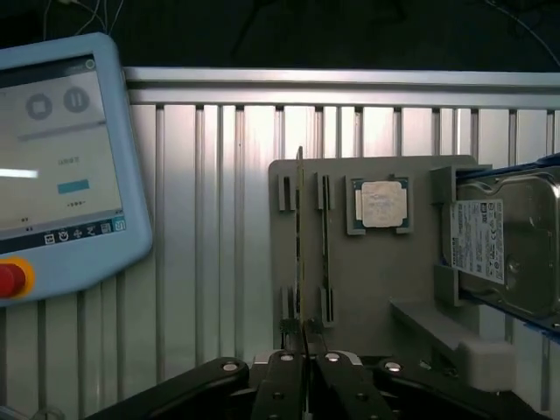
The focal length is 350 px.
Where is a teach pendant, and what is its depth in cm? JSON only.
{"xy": [53, 166], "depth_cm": 31.1}
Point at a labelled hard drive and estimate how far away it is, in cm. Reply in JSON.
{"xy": [503, 245], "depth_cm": 24.5}
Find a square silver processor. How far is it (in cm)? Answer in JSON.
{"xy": [382, 204], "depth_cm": 32.6}
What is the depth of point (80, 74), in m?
0.311
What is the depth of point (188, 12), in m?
1.161
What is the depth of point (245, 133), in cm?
34.5
